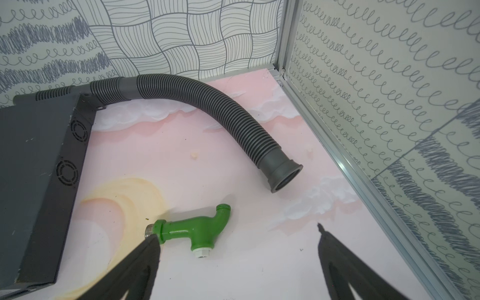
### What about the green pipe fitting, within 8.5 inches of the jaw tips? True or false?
True

